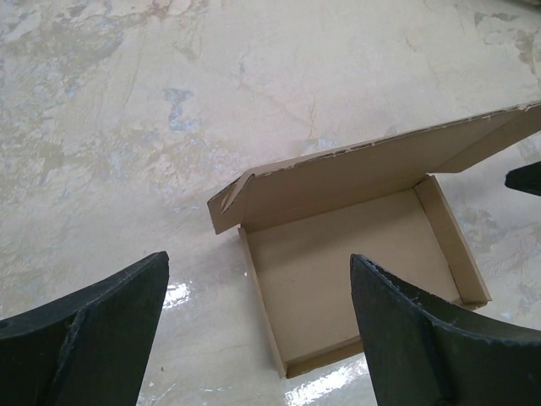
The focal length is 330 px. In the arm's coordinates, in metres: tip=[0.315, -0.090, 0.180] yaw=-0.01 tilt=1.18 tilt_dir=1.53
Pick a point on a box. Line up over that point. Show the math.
Box: pixel (391, 211)
Going straight down, the gripper lands at: (251, 291)
Gap right in the image ≈ 0.146 m
Gap up in the image ≈ 0.083 m
Image right, in the arm's axes = (cos(yaw), sin(yaw)) = (cos(-0.01), sin(-0.01)) = (1.000, -0.010)
Image up, in the arm's axes = (-sin(yaw), cos(yaw)) = (0.010, 1.000)
Move = gap right * image right + gap up * image up = 0.146 * (1.000, -0.010) + 0.083 * (0.010, 1.000) = (0.147, 0.082) m
Goal = tip + move = (0.315, -0.090) + (0.147, 0.082) = (0.462, -0.008) m
Length of the move = sqrt(0.147^2 + 0.082^2) = 0.168 m
Lined up to begin with (within 0.02 m)? 0.168 >= 0.02, so no
